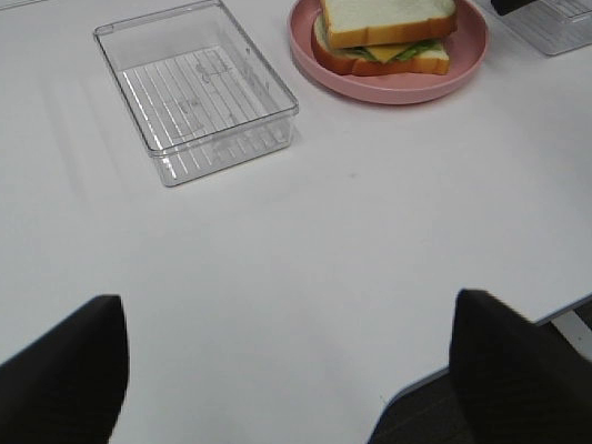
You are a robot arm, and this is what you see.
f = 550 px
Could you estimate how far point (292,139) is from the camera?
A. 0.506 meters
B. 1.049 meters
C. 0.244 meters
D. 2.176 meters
A
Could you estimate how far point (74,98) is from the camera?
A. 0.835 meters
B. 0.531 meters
B
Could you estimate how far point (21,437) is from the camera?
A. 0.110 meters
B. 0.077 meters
B
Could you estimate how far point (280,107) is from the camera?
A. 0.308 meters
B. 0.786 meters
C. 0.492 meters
C
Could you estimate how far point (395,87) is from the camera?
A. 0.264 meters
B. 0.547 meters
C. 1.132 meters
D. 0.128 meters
B
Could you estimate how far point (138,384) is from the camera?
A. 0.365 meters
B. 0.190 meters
A
